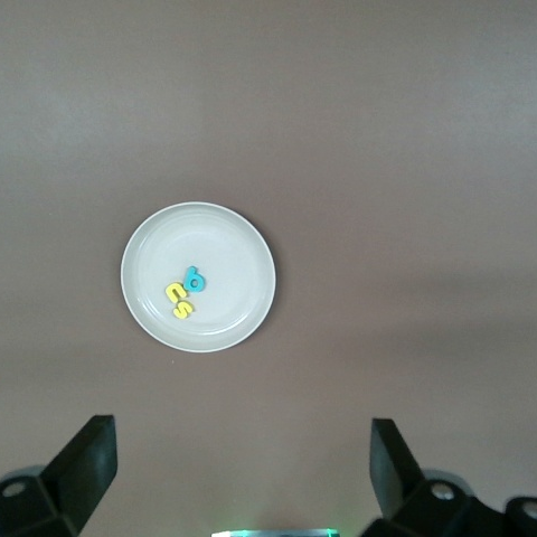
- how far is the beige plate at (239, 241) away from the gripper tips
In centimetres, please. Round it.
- Looks like 41 centimetres.
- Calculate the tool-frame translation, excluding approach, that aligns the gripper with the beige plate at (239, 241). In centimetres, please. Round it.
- Go 3 centimetres left and 5 centimetres up.
